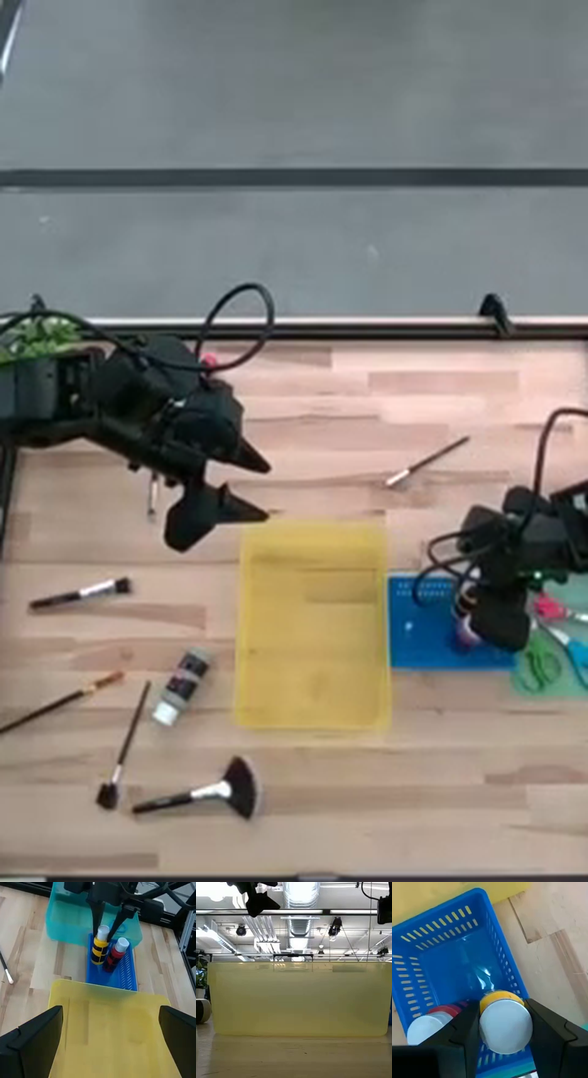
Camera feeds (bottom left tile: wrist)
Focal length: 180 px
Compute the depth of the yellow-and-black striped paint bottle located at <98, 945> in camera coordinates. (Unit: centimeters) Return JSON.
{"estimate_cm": 38.6}
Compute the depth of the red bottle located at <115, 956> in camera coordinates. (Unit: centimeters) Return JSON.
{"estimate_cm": 40.7}
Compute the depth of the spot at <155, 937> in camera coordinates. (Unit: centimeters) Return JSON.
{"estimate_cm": 60.7}
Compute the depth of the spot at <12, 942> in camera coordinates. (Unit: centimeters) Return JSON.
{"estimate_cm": 42.4}
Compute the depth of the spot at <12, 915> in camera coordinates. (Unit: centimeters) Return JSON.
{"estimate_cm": 47.0}
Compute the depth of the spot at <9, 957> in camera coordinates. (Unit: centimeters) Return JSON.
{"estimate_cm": 40.0}
